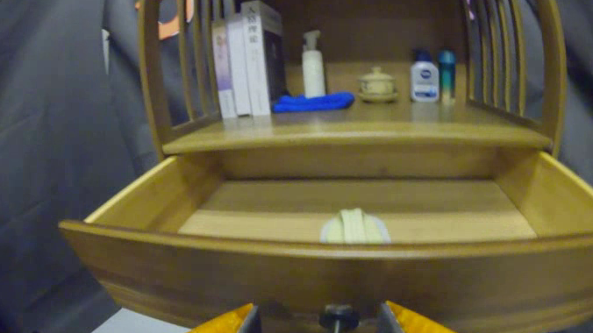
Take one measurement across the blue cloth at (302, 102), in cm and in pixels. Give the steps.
Actual size ≈ 15.3 cm
Endpoints: (273, 105), (354, 99)
Apparent size = √((354 − 273)² + (105 − 99)²) = 81 px
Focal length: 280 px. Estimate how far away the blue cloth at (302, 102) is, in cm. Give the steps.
Distance = focal length × actual size / apparent size = 280 × 15.3 / 81 = 52.9 cm
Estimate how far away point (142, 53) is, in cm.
25.8
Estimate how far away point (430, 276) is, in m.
0.126
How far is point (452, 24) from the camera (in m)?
0.478
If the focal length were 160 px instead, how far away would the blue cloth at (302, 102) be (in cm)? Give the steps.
Distance = focal length × actual size / apparent size = 160 × 15.3 / 81 = 30.2 cm
